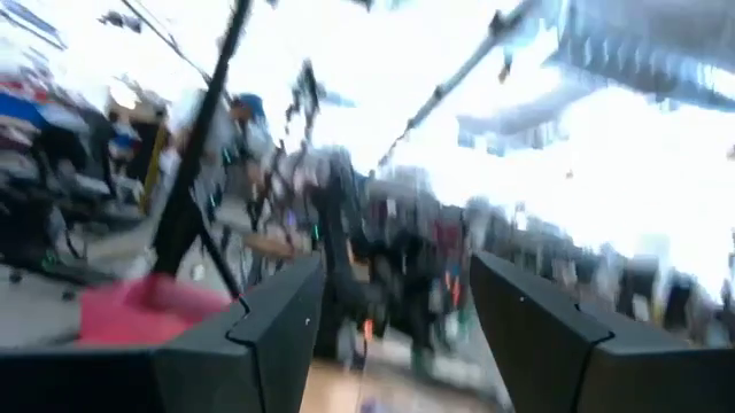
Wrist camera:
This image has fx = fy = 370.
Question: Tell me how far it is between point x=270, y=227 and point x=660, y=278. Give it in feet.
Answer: 11.9 feet

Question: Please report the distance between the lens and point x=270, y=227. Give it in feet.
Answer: Roughly 7.4 feet.

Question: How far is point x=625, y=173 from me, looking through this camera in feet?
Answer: Somewhere near 12.5 feet.

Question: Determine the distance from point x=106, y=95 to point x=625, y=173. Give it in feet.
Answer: 17.8 feet

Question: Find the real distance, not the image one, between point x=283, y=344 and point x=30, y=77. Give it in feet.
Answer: My estimate is 16.6 feet.

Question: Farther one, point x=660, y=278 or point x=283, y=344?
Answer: Point x=660, y=278 is further.

